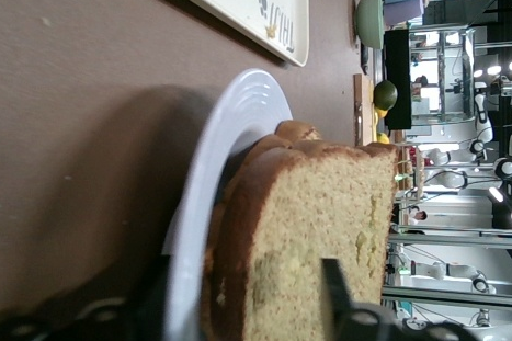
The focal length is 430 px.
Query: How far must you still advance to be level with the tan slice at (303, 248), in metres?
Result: 0.022m
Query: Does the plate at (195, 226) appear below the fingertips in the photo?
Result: no
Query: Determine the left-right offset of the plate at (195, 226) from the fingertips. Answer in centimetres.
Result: left by 1.4cm
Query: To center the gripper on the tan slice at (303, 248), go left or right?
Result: right
